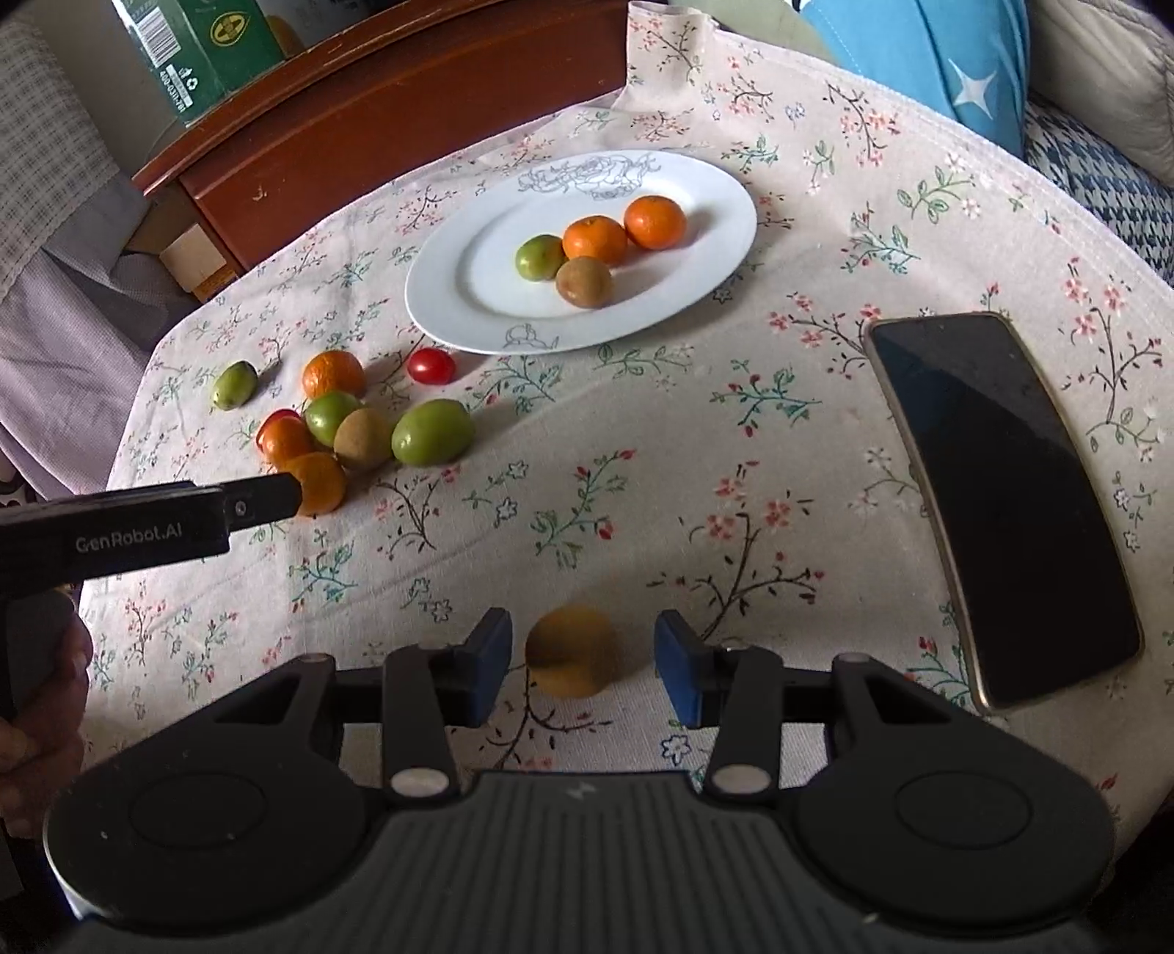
Q1. Using the white plate at (470, 293) as the baseline, is the dark phone at (1005, 499) farther from the camera or closer to it?
A1. closer

Q2. Identify the direction, left or right, in which the dark phone at (1005, 499) must move to be horizontally centred in the picture.
A2. left

Q3. Moving the dark phone at (1005, 499) toward the white plate at (470, 293): is that a move to the left or to the right in this view?
A3. left

Q4. does moving the kiwi at (583, 281) to the brownish-yellow fruit at (571, 649) mean bringing it closer to the camera or farther from the camera?
A4. closer

Q5. Based on the image, is the brownish-yellow fruit at (571, 649) more than 5.1 cm across? (yes/no)
A5. no

Q6. With respect to the image's vertical axis, is the brownish-yellow fruit at (571, 649) displaced down or up from the dark phone at (1005, 499)?
A6. down

Q7. To be placed on the dark phone at (1005, 499), does the white plate at (470, 293) have to go down or up in the frame?
A7. down

Q8. To reach the kiwi at (583, 281), does the dark phone at (1005, 499) need to go left or right, judging by the image?
A8. left

